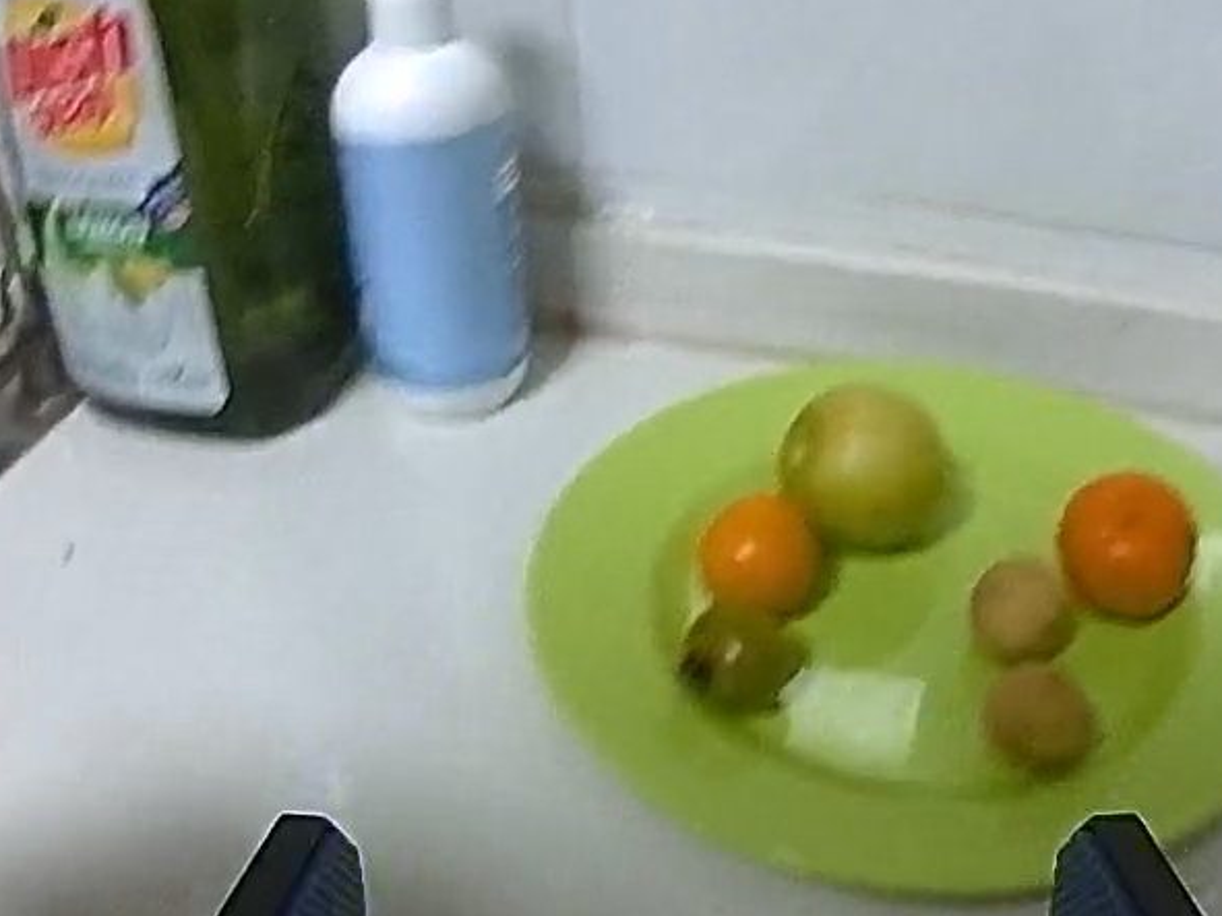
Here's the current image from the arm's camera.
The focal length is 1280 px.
(1) How much is the width of the green apple, in millimetres? Just the number.
Solution: 55
(2) Which one is deeper in the image, the green apple or the lime green plate?
Solution: green apple
